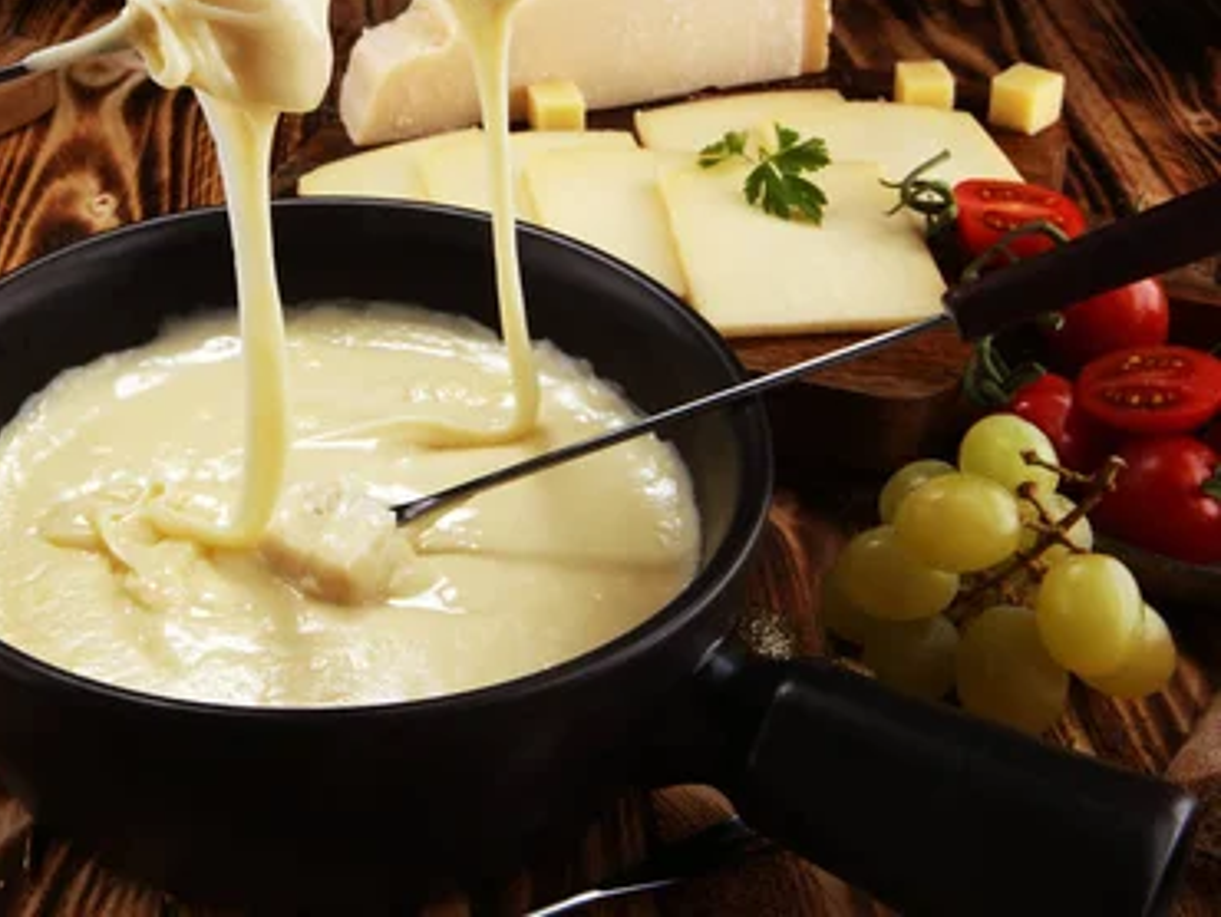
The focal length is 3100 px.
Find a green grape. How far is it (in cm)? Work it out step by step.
Pixel: (1011, 671)
Edge pixels: (978, 618), (1044, 730)
Size in pixels = sqrt((1044 - 978)^2 + (730 - 618)^2) = 130 px
True size ≈ 3.1 cm
Distance = focal length * true size / size in pixels = 3100 * 3.1 / 130 = 73.9 cm
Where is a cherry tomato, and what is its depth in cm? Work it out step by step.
Pixel: (1008, 216)
Edge pixels: (955, 212), (1080, 219)
Size in pixels = sqrt((1080 - 955)^2 + (219 - 212)^2) = 125 px
True size ≈ 3.6 cm
Distance = focal length * true size / size in pixels = 3100 * 3.6 / 125 = 89.3 cm
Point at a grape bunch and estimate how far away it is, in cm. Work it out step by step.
Pixel: (994, 585)
Edge pixels: (869, 529), (1173, 667)
Size in pixels = sqrt((1173 - 869)^2 + (667 - 529)^2) = 334 px
True size ≈ 7.9 cm
Distance = focal length * true size / size in pixels = 3100 * 7.9 / 334 = 73.3 cm
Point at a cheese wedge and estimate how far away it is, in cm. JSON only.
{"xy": [631, 4], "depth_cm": 103.5}
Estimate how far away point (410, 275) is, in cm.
80.4
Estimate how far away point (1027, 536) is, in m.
0.746
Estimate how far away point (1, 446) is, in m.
0.772
